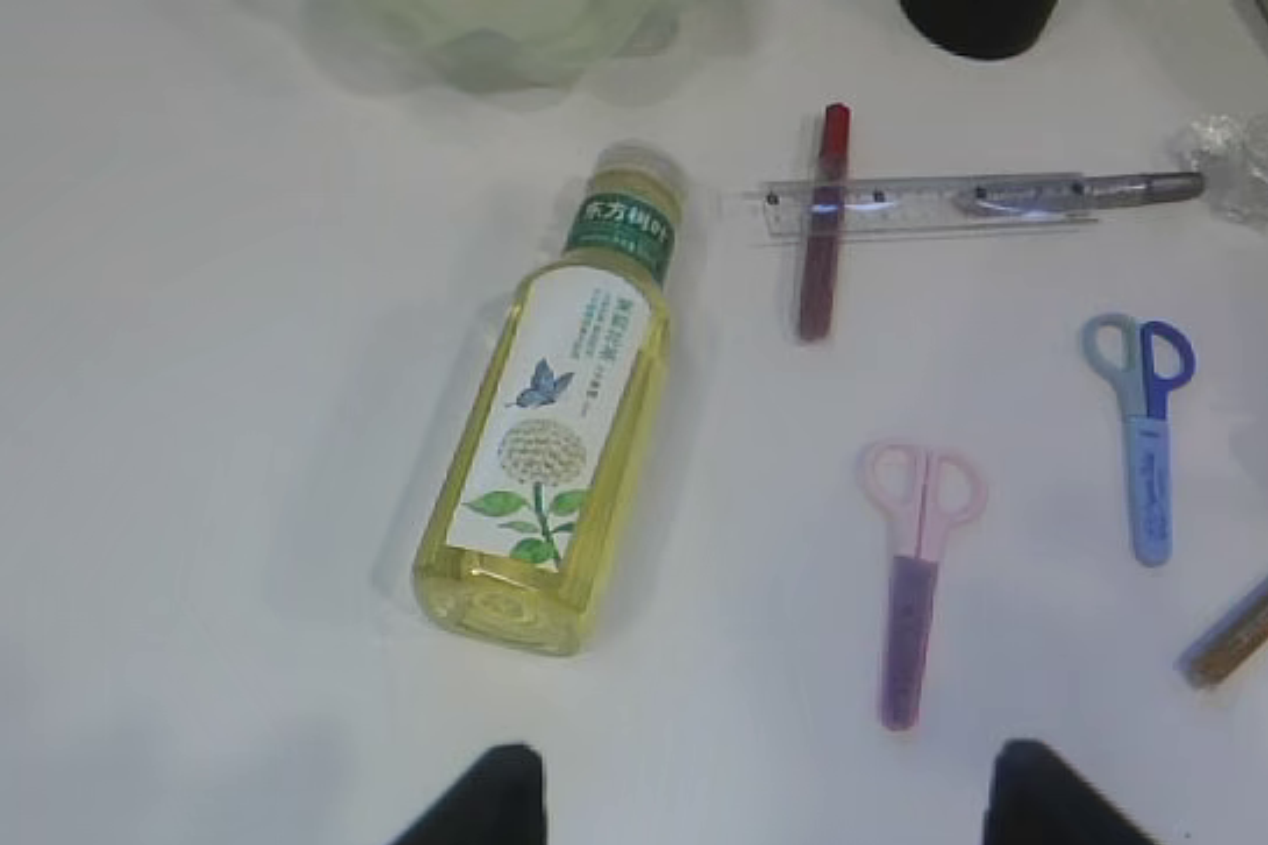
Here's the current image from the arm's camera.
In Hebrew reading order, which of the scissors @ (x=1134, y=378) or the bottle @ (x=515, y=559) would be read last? The bottle
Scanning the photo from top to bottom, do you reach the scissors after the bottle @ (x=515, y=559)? No
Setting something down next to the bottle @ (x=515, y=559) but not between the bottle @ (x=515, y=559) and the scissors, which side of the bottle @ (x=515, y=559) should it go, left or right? Left
